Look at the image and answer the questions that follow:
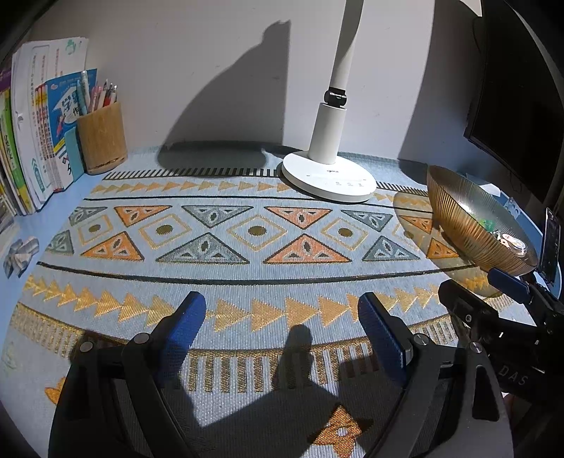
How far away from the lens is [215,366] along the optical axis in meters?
0.116

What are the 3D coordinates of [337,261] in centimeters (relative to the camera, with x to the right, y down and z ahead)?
(5.5, 2.5, 20.3)

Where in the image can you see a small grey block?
(25, 248)

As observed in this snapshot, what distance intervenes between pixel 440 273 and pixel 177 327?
10.56 inches

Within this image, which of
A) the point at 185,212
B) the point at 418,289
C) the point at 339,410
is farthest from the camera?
the point at 185,212

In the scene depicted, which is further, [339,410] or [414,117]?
[414,117]

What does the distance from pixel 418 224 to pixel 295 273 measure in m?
0.222

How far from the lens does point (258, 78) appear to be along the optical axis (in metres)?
0.302

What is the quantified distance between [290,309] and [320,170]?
0.231m

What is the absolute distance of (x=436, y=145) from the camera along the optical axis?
40.0 cm

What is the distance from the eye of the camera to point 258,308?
155 millimetres

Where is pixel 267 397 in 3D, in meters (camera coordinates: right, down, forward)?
(-0.008, 0.099, 0.105)

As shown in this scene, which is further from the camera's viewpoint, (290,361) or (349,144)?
(349,144)

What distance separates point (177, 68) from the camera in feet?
0.863

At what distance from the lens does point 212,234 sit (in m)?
0.208

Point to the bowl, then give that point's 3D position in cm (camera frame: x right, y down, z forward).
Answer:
(458, 218), at (21.9, -2.0, 19.8)

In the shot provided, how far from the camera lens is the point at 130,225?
0.658ft

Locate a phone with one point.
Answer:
(552, 243)

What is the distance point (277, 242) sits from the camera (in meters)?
0.212

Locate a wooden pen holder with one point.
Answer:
(102, 139)

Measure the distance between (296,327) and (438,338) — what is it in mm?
134
